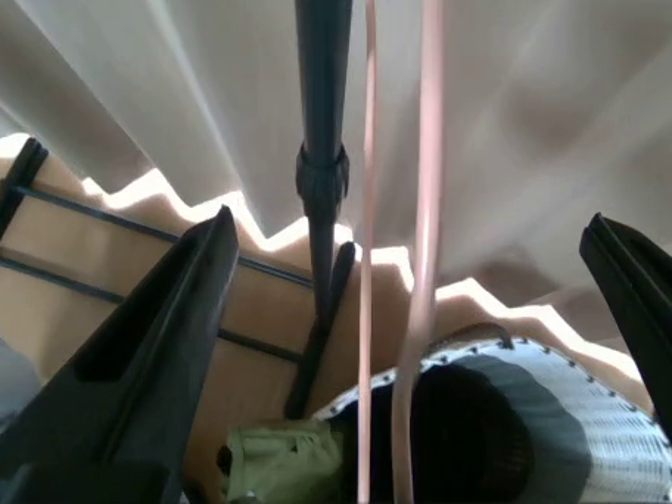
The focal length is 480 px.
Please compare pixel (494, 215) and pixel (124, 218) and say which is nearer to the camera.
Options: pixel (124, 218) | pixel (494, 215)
pixel (494, 215)
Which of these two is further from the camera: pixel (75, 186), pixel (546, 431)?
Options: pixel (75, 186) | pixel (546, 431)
pixel (75, 186)
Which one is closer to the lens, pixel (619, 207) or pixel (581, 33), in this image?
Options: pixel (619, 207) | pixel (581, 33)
pixel (581, 33)
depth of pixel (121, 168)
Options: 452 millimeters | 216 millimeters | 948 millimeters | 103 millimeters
948 millimeters
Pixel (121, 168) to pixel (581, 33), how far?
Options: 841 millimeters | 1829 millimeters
841 millimeters
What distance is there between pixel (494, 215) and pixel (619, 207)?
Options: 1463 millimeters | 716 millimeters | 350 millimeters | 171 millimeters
171 millimeters
